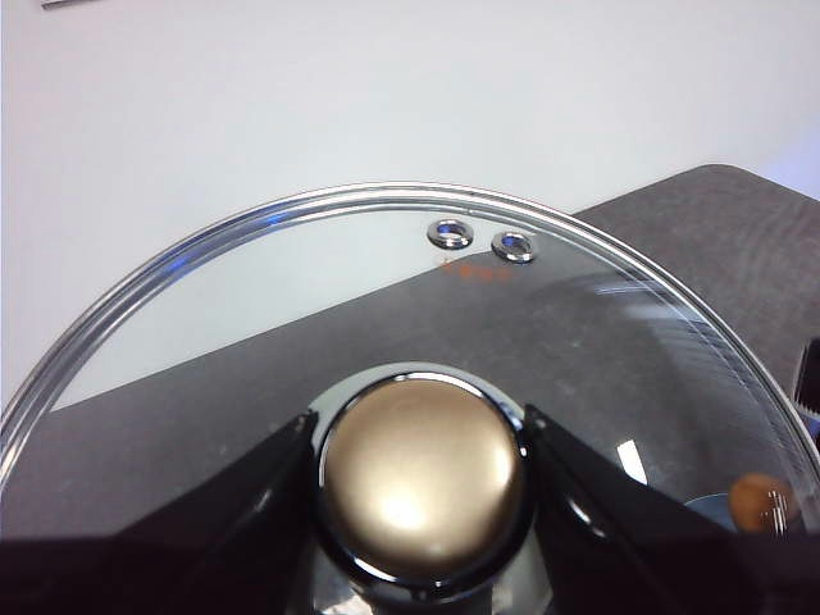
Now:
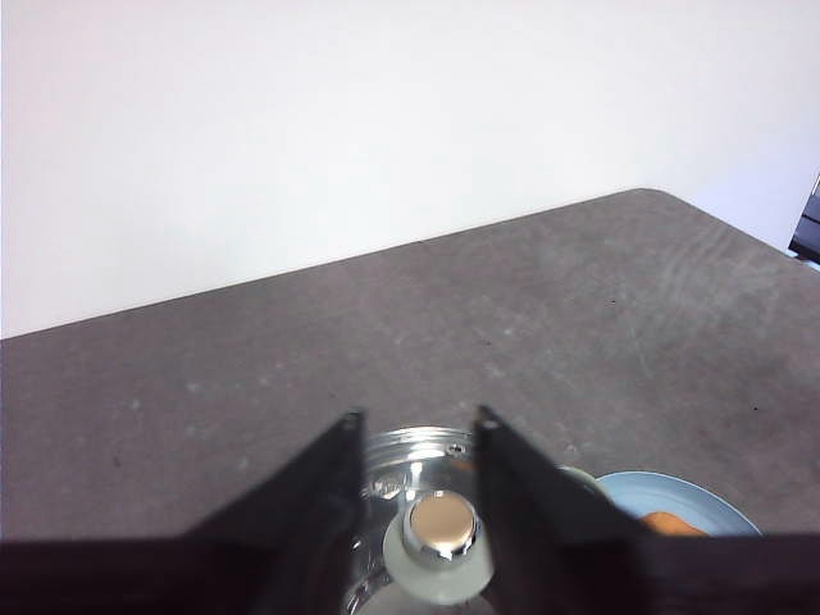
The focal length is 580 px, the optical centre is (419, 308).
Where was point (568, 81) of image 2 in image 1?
[616, 70]
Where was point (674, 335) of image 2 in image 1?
[756, 330]
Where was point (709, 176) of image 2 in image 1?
[781, 141]
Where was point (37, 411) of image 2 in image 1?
[139, 465]
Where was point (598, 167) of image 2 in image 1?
[658, 150]
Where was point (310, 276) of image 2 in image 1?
[373, 301]
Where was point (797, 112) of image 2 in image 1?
out of view
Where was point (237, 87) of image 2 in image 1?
[284, 135]
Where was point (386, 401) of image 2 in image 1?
hidden
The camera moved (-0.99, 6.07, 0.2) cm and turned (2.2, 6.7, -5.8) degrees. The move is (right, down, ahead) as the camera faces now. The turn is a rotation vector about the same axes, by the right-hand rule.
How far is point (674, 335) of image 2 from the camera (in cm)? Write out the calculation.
Match in image 1: (756, 330)
Lens distortion: small
Corrected for the turn = (756, 330) rotated by (-2.2, -6.7, 5.8) degrees = (667, 379)
Shift in y = 379 - 335 = 44 px
Pixels from centre = 379 - 308 = 71 px
Depth = (focal length · move down - pixels from centre · move ahead) / shift = (580 · 6.07 - 71 · 0.2) / 44 = (3520.6 - 14.2) / 44 = 3506.4 / 44 = 79.7 cm
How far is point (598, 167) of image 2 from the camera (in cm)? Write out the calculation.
Match in image 1: (658, 150)
Lens distortion: small
Corrected for the turn = (658, 150) rotated by (-2.2, -6.7, 5.8) degrees = (593, 200)
Shift in y = 200 - 167 = 33 px
Pixels from centre = 200 - 308 = -108 px
Depth = (focal length · move down - pixels from centre · move ahead) / shift = (580 · 6.07 - (-108) · 0.2) / 33 = (3520.6 - (-21.6)) / 33 = 3542.2 / 33 = 107.3 cm
